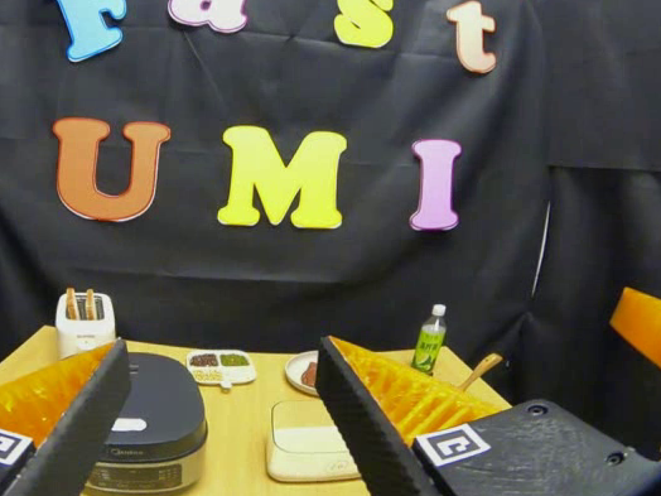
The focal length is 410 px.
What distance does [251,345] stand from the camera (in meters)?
1.091

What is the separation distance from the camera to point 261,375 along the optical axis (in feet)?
2.822

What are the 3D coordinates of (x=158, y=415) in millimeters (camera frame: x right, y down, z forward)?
(-182, 233, 404)

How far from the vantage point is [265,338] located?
3.604 feet

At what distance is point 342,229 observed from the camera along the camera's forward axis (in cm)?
108.5

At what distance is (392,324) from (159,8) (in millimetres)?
1223

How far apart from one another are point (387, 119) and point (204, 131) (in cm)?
49.7

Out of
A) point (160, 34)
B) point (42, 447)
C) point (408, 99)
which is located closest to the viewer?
point (42, 447)

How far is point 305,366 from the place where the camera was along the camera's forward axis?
0.906m

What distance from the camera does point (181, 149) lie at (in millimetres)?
931

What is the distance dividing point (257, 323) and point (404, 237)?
0.481 meters

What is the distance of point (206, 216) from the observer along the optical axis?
0.987 m

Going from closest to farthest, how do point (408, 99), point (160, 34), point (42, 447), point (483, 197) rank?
point (42, 447) < point (160, 34) < point (408, 99) < point (483, 197)

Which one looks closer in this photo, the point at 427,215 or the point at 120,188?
the point at 120,188

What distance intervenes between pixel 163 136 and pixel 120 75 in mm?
229

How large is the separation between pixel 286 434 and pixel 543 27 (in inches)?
57.92

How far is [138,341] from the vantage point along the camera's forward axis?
992 mm

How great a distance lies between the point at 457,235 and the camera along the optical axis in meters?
1.167

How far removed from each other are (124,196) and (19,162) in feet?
1.052

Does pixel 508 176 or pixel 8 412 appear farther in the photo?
pixel 508 176

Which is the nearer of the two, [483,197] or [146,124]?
[146,124]

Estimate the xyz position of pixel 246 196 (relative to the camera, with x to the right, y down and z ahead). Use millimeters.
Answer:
(-214, -149, 1003)

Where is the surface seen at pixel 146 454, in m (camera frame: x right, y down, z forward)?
(-0.174, 0.268, 0.352)
